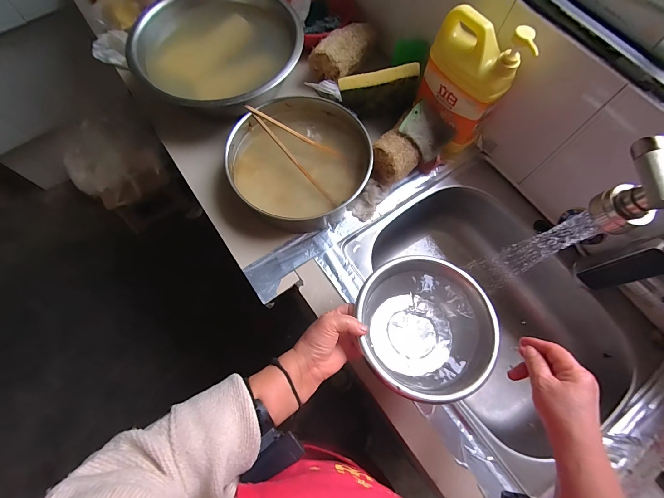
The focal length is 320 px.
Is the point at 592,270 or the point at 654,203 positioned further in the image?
the point at 592,270

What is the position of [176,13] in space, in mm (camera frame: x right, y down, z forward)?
(-344, -520, 698)

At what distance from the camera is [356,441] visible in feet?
3.67

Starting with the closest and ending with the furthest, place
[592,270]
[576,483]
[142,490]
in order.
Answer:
[142,490] < [576,483] < [592,270]

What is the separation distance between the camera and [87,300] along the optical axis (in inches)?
55.66

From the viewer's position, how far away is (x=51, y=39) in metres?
1.11

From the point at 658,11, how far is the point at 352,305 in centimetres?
55.3

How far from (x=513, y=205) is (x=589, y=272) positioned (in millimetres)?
187

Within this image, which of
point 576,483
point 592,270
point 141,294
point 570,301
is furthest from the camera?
point 141,294

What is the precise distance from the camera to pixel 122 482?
9.94 inches

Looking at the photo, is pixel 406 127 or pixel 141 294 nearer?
pixel 406 127

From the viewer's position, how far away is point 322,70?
2.269 feet

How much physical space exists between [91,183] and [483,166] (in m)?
1.56

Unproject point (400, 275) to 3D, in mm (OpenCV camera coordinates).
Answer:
(105, 41, 485)

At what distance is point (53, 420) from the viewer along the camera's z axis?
1230 mm

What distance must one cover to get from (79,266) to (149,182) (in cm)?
65.6

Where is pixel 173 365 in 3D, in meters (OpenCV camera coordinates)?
(-0.728, 0.535, 1.449)

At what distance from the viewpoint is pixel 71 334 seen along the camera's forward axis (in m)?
1.29

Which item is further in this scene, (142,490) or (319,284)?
(319,284)

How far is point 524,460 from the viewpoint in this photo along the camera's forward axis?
0.48 metres

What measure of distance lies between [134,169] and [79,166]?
0.30 m

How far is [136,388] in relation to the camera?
4.400 ft

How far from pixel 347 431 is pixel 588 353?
83.4 centimetres
